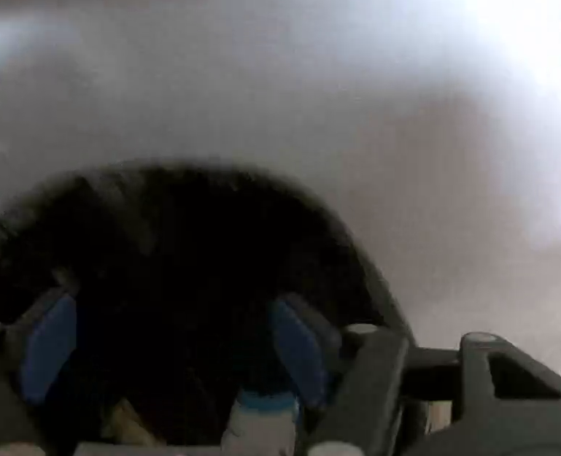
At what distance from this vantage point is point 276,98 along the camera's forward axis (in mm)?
260

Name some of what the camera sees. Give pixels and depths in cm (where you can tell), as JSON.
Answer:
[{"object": "black bag", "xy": [11, 238], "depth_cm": 32.8}, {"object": "gold wrapper", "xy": [128, 424]}]

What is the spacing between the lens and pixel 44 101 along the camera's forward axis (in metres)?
0.277

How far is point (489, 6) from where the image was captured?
0.197 meters

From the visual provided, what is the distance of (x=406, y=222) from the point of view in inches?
13.59

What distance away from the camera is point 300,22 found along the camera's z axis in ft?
0.710

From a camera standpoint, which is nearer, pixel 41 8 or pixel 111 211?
pixel 41 8

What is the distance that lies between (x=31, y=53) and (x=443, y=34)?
199mm

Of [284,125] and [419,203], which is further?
[419,203]

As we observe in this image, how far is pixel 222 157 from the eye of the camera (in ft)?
1.010

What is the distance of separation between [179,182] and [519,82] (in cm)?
20.0

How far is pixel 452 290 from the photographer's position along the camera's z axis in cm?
42.5

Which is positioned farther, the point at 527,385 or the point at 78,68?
the point at 78,68

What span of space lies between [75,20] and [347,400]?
0.705 ft

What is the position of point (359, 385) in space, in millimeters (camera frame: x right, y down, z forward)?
(12, 24, 79)

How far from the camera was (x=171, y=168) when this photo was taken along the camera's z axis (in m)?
0.318

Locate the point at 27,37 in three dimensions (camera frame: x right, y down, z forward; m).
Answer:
(-0.122, -0.093, 0.233)
